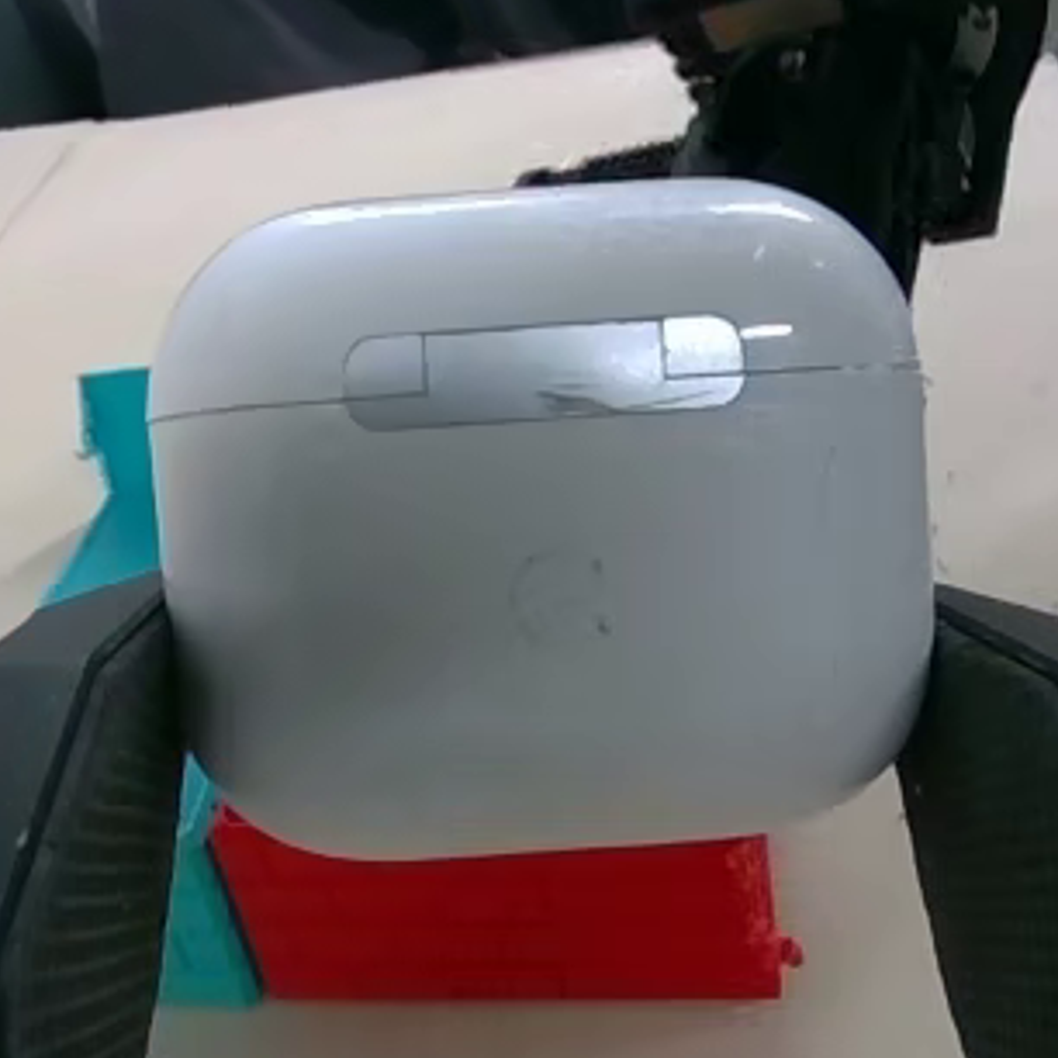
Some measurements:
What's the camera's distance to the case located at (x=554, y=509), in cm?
8.6 centimeters

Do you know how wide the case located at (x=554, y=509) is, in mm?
51 millimeters

